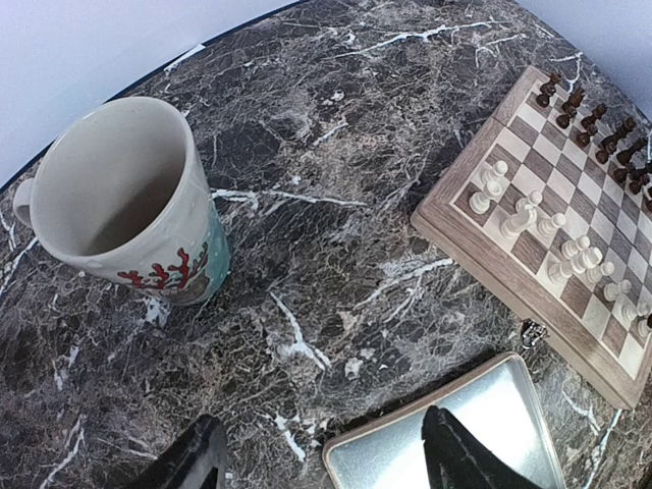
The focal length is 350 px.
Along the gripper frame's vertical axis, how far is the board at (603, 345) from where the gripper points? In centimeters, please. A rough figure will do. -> down 8 centimeters
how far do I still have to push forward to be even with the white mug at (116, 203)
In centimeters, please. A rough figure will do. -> 13 centimeters
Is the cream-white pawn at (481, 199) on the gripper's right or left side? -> right
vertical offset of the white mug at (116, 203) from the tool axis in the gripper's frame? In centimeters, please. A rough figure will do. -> up 3 centimeters
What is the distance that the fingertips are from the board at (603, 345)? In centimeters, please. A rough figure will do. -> 28 centimeters
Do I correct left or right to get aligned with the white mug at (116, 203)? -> left
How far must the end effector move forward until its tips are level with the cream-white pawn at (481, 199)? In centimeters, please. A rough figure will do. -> 19 centimeters
